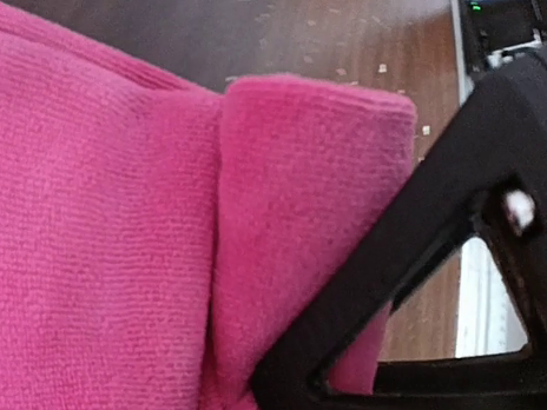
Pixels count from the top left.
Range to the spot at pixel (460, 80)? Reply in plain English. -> It's roughly 11.9 inches from the lens.
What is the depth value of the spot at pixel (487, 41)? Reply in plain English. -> Roughly 14.0 inches.
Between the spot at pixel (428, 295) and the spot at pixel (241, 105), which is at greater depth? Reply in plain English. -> That's the spot at pixel (428, 295).
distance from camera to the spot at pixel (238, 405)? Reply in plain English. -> Roughly 2.9 inches.
